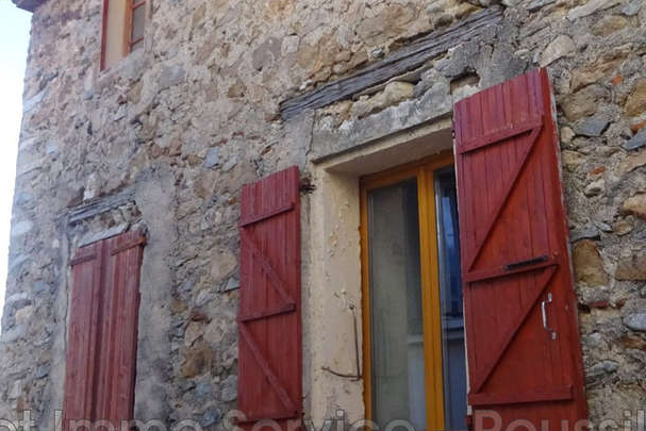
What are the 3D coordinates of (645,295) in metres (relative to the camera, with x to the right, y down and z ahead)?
(1.05, 0.26, 2.61)

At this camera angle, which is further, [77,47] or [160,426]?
[77,47]

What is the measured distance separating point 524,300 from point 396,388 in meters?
1.02

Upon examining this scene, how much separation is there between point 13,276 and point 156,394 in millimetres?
2152

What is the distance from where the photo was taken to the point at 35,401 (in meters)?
5.69

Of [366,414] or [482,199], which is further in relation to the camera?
[366,414]

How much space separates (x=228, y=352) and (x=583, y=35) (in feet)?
7.71

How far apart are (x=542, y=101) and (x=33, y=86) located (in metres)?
4.71

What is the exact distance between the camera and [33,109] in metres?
6.49

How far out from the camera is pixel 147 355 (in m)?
4.76

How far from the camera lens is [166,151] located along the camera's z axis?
197 inches

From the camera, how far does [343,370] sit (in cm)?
373

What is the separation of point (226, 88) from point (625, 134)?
2499mm

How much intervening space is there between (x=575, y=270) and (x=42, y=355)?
404 cm

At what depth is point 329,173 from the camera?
3971 mm

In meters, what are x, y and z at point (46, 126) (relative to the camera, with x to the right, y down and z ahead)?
(-1.98, -0.65, 6.28)

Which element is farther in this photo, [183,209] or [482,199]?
[183,209]

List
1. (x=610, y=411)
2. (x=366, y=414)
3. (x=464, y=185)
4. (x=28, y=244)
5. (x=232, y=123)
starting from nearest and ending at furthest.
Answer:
1. (x=610, y=411)
2. (x=464, y=185)
3. (x=366, y=414)
4. (x=232, y=123)
5. (x=28, y=244)

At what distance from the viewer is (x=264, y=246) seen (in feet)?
13.3

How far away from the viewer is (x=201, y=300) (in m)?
4.48

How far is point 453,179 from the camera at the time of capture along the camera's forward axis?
11.9ft

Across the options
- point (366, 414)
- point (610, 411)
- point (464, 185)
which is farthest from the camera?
point (366, 414)

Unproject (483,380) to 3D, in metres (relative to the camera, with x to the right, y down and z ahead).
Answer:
(0.58, 0.59, 2.94)
